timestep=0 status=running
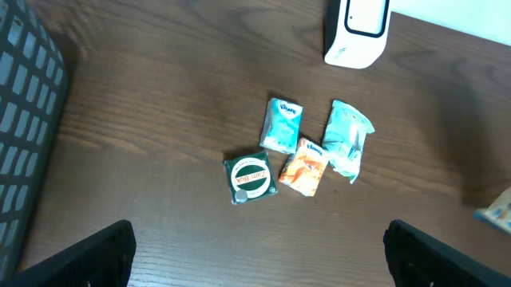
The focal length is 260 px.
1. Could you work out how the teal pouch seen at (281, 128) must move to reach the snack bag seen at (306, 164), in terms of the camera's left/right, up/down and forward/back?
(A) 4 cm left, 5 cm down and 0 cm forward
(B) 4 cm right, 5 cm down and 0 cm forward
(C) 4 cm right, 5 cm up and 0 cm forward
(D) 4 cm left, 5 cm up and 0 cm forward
B
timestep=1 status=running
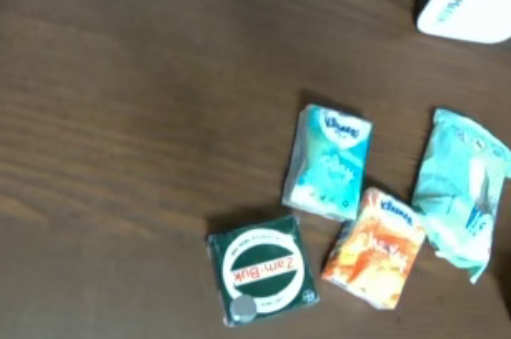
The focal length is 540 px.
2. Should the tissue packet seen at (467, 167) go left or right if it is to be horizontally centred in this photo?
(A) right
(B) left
B
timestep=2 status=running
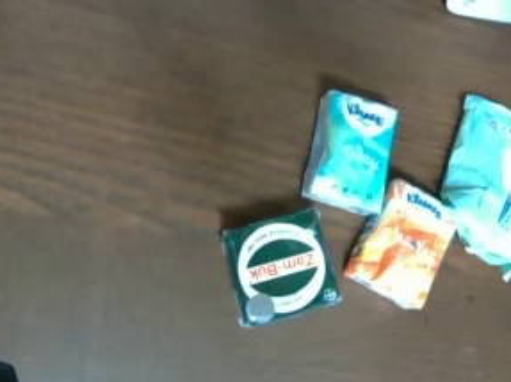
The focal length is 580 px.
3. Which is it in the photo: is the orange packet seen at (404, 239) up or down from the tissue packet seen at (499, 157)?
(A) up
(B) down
B
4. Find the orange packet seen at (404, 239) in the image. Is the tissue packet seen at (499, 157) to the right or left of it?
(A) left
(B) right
B
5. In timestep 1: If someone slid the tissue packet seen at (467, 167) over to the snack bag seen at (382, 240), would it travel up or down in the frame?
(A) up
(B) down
B
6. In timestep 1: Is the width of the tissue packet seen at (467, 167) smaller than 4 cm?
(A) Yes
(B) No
B
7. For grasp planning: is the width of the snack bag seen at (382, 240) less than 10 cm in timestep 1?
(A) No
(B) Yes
B
